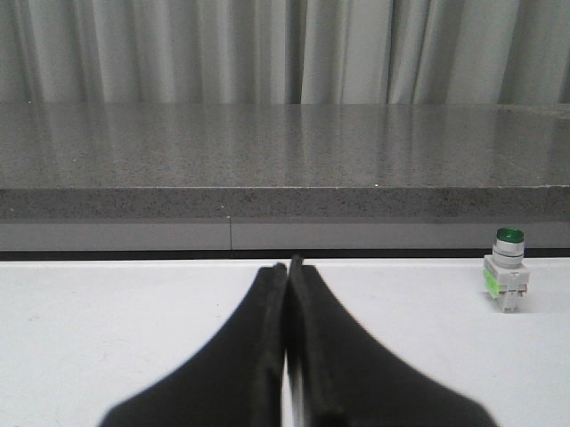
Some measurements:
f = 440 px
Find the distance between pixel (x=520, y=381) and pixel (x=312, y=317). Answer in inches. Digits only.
14
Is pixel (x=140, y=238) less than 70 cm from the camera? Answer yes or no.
Yes.
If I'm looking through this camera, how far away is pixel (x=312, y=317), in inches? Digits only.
4
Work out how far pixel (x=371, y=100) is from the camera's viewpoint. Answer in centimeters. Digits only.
112
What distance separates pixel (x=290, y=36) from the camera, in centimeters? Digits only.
108
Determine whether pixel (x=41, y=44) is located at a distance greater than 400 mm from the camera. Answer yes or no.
Yes.
